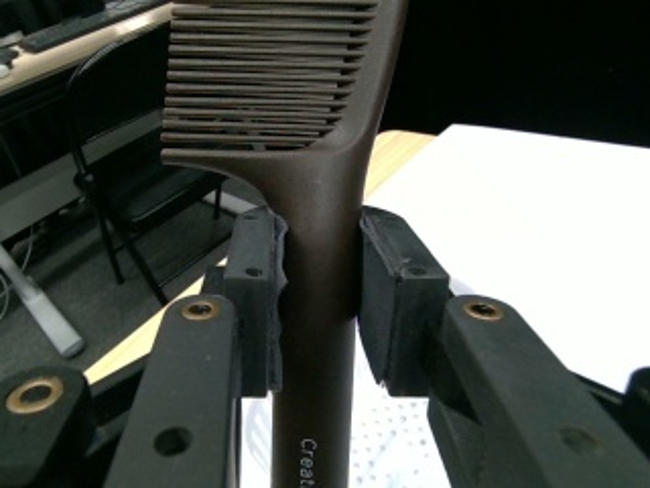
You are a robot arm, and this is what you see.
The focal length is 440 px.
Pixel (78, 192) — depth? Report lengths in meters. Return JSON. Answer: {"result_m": 1.466}
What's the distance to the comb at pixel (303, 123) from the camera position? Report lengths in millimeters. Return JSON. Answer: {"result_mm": 98}
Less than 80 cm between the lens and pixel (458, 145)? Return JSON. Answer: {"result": true}
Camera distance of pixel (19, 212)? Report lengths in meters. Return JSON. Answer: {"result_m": 1.329}
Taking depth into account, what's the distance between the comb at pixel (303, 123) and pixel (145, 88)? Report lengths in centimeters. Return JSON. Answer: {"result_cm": 95.2}
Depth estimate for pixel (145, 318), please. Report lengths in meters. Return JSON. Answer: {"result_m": 1.322}
